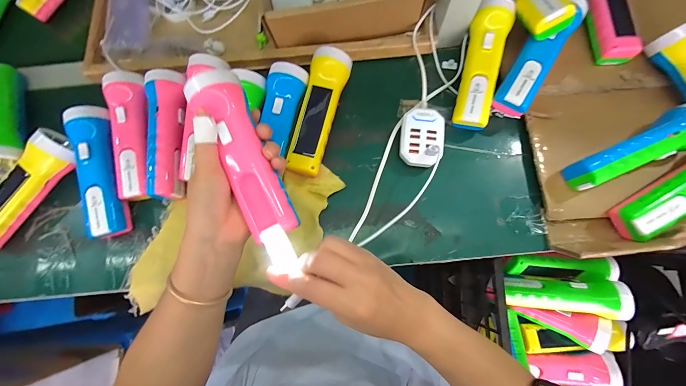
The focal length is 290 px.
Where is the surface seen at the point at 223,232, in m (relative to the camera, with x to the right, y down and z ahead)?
(-0.108, 0.036, 0.262)

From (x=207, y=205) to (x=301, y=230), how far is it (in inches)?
4.73

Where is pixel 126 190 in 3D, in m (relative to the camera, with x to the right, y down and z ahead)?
(-0.266, -0.003, 0.356)

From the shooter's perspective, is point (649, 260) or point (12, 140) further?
point (649, 260)

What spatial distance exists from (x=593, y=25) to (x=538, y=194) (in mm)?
245

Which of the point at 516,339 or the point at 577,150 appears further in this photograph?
the point at 516,339

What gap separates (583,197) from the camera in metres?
0.350

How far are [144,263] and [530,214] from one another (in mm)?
491

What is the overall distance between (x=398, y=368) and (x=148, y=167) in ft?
1.354

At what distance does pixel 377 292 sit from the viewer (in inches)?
9.32

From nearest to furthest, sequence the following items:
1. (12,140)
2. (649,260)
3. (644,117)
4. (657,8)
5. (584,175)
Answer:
(584,175) → (644,117) → (12,140) → (657,8) → (649,260)

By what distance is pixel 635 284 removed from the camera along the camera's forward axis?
0.537 m

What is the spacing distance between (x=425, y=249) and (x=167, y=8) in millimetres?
520

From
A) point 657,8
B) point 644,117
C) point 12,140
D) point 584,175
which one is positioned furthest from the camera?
point 657,8

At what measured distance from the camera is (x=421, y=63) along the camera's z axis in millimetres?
385

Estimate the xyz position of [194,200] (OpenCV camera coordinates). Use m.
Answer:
(-0.130, 0.006, 0.253)

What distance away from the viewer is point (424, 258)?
0.356m

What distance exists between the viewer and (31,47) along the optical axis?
0.489 m

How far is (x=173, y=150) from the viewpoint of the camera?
0.362 m

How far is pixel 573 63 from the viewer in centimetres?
38.8

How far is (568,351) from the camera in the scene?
0.446 metres

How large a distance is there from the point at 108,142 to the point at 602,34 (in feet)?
2.130

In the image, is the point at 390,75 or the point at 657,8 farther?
the point at 657,8
